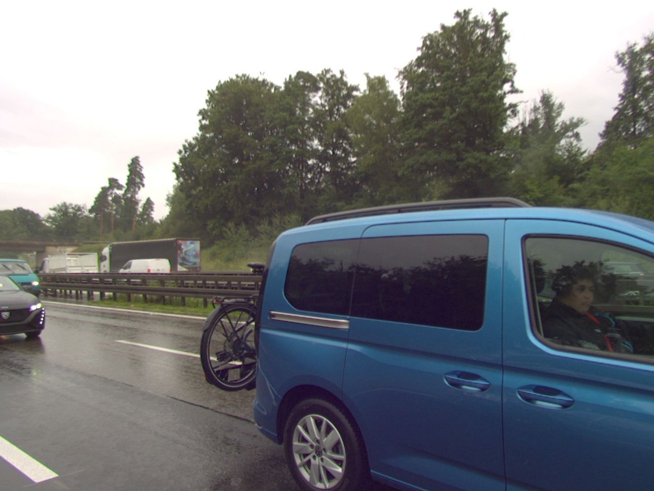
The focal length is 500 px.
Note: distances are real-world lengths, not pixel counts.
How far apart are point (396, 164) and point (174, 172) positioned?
116 ft

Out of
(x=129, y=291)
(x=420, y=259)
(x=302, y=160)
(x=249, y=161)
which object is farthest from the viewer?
(x=249, y=161)

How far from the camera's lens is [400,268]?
111 inches

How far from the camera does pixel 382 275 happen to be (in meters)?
2.95

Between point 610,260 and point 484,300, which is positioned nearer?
point 610,260

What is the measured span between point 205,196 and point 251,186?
30.0 ft

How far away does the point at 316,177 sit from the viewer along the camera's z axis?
6890 cm

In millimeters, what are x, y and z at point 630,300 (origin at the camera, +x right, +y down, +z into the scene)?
(1277, 226, 2117)

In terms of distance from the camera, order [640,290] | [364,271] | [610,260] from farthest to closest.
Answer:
[364,271] → [640,290] → [610,260]

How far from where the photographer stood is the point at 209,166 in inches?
2740

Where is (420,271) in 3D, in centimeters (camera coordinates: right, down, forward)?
(52, 14, 278)

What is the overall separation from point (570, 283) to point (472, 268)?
457mm

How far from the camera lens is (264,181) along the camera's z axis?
69499mm

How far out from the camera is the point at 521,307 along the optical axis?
8.53 ft

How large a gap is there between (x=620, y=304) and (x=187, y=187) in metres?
75.1

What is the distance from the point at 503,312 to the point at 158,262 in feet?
107

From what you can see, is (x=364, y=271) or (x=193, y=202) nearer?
(x=364, y=271)

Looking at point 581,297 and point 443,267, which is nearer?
point 581,297

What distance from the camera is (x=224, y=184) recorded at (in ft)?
225

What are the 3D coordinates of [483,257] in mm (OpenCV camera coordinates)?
(774, 60, 2485)

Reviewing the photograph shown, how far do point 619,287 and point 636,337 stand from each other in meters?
1.30

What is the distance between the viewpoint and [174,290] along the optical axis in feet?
62.1

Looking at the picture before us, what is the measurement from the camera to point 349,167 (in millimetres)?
66777
